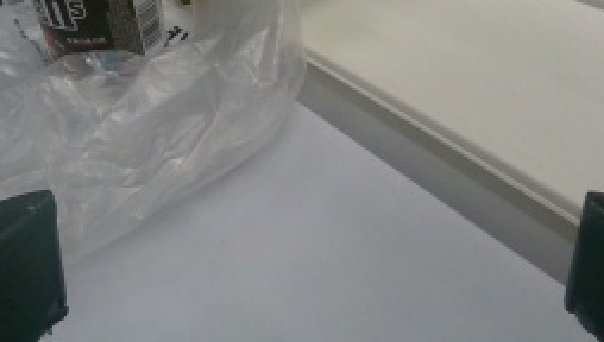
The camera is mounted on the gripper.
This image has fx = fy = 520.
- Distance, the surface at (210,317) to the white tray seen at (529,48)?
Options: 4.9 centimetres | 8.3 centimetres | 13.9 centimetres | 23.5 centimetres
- 23.5 centimetres
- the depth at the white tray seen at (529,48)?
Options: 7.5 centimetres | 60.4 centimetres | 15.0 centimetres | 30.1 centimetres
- 30.1 centimetres
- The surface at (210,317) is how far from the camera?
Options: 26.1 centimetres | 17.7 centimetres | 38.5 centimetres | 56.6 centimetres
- 17.7 centimetres
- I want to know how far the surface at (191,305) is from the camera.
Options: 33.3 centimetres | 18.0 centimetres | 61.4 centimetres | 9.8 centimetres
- 18.0 centimetres
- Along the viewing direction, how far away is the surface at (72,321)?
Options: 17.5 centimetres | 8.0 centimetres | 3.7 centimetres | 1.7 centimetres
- 17.5 centimetres
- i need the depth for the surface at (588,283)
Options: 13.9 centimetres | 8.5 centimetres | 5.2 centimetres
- 8.5 centimetres
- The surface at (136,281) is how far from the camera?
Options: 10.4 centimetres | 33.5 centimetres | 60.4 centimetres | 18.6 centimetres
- 18.6 centimetres
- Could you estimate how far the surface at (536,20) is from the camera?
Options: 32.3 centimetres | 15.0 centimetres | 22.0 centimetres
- 32.3 centimetres
